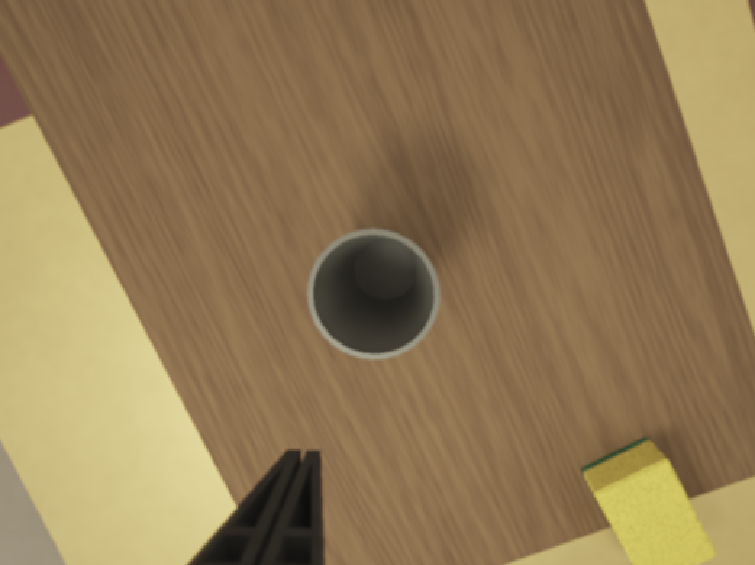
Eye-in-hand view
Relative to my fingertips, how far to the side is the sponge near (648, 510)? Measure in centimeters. 19.2 cm right.
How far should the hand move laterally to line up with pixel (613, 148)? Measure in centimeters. 16.4 cm right.
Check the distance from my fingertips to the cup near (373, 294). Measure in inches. 11.4 in.
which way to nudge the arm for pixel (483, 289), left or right Right.
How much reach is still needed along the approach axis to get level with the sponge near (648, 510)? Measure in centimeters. 24.6 cm.
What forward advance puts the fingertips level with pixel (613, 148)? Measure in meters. 0.292 m.
